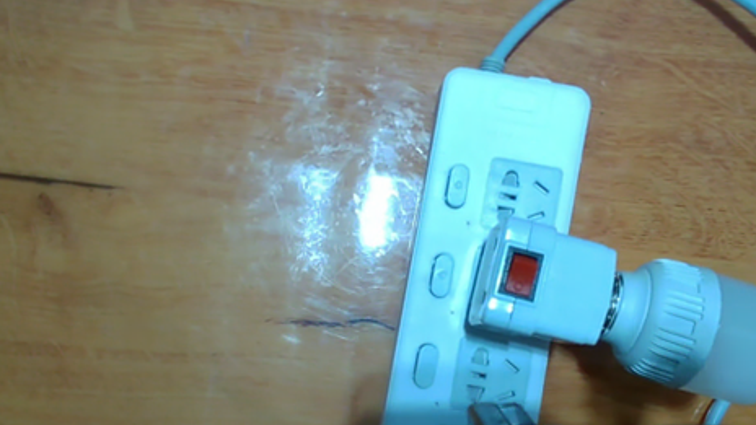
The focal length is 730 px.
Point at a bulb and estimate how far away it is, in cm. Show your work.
Pixel: (698, 334)
Edges: (686, 390), (715, 273)
Apparent size = sqrt((715 - 686)**2 + (390 - 273)**2) = 121 px
Physical size ~ 4.6 cm
Depth = focal length * physical size / apparent size = 730 * 4.6 / 121 = 27.8 cm
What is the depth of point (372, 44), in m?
0.380
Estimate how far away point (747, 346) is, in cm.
27.7
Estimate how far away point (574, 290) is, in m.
0.278
